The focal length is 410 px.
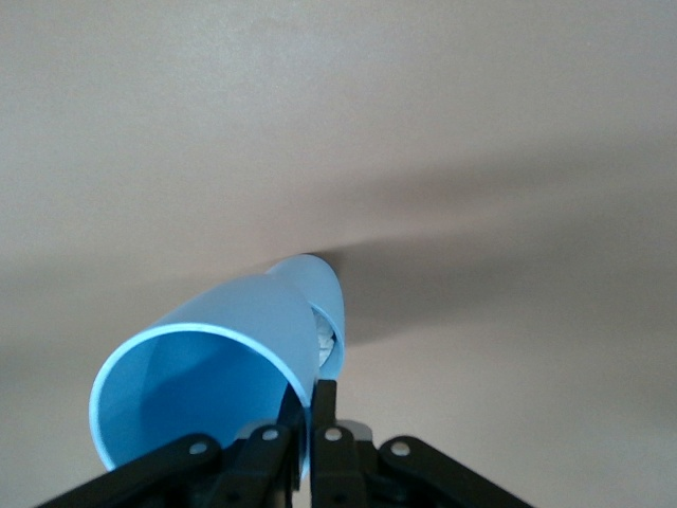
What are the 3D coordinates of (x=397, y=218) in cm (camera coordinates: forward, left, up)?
(32.4, -4.4, 2.9)

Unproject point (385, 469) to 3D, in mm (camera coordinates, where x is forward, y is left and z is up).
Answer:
(106, -12, -56)

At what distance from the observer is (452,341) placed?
0.357 m

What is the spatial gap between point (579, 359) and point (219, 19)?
0.396 meters

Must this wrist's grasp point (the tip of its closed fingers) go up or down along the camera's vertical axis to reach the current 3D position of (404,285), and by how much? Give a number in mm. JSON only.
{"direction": "up", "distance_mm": 35}

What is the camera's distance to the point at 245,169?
32.0 cm

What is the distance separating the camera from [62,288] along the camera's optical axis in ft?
1.202

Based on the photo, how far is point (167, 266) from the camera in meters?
0.352

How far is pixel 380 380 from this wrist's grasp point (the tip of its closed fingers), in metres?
0.223

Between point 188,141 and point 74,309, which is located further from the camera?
point 74,309

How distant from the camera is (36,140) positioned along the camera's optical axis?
323mm

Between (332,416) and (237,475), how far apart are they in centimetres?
4.3

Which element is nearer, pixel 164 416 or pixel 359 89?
pixel 164 416

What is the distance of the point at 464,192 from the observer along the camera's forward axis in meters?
0.314

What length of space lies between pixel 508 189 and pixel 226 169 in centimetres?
21.8

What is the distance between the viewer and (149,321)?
371 millimetres

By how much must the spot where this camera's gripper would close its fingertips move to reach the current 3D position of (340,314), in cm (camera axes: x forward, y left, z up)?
(10.6, -1.0, 2.1)

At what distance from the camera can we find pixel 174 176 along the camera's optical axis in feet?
1.067

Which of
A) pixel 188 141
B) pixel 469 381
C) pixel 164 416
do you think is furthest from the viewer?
pixel 469 381

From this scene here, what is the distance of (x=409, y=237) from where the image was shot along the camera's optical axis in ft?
1.078

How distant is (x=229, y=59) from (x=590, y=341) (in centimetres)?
36.9

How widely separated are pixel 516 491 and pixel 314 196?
35.6 cm

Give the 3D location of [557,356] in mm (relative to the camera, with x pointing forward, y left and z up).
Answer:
(355, -189, -88)

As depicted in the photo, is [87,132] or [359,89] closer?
[359,89]

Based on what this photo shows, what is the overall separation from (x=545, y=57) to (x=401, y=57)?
9.9 cm

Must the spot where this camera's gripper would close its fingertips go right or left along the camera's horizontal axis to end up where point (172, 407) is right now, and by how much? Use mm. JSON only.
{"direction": "left", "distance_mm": 63}

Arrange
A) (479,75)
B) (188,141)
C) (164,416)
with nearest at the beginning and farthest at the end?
(164,416), (479,75), (188,141)
